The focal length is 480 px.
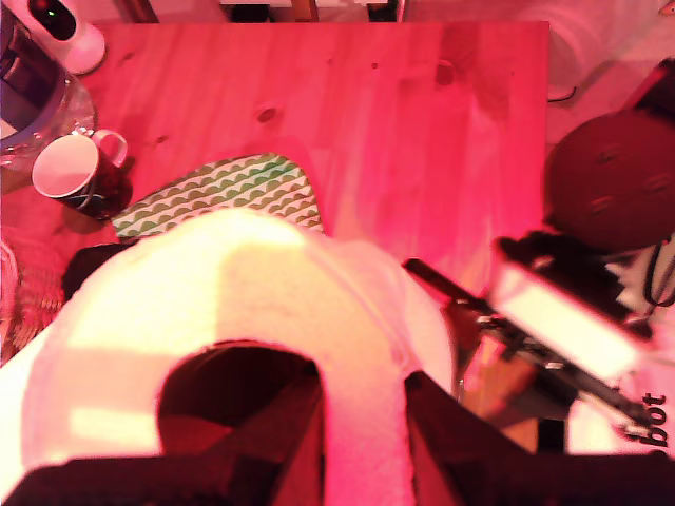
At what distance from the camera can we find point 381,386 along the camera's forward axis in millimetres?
100

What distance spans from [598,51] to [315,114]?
3.402 feet

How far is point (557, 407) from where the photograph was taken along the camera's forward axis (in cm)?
26.8

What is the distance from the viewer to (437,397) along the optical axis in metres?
0.10

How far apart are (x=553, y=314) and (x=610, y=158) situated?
73mm

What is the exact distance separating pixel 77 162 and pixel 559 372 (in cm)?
55.4

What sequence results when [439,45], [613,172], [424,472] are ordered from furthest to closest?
[439,45] > [613,172] > [424,472]

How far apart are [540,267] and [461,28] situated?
516mm

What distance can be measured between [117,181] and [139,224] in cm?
8.9

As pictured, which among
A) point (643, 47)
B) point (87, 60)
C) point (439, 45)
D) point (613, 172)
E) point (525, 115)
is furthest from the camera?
point (643, 47)

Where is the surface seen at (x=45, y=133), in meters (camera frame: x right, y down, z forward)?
(-0.370, -0.156, 0.594)

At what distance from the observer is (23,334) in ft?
1.52

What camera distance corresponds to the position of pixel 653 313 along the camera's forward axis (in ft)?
1.50

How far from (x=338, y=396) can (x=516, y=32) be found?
2.089 ft

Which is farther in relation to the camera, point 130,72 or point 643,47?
point 643,47

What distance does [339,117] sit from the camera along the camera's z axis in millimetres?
606

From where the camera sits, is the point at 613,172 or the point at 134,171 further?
the point at 134,171

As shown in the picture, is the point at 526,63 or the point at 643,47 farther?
the point at 643,47

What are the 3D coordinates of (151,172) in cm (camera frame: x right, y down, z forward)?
(-25.1, -11.2, 62.3)

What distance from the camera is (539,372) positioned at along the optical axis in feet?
0.91

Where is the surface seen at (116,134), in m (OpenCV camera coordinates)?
(-0.280, -0.153, 0.589)

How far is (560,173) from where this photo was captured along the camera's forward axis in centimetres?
21.8

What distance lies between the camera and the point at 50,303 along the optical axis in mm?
499
